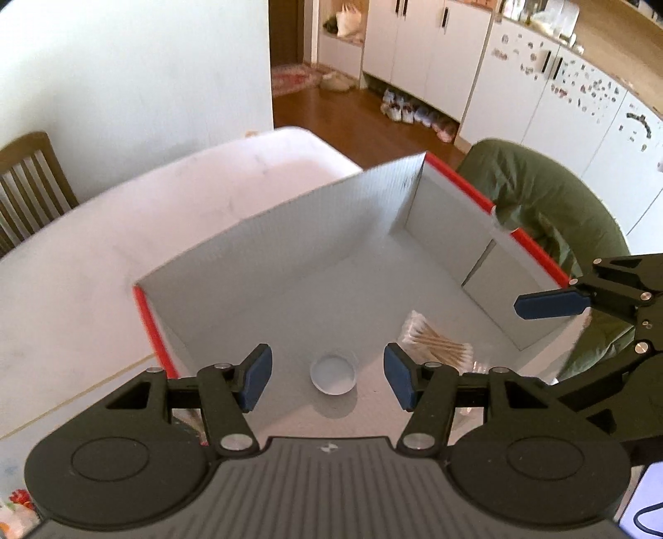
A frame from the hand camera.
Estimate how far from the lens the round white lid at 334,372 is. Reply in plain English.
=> The depth is 9.6 in.
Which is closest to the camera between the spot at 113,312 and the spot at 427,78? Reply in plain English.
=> It looks like the spot at 113,312 is nearer.
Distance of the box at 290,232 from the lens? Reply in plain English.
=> About 9.2 in from the camera.
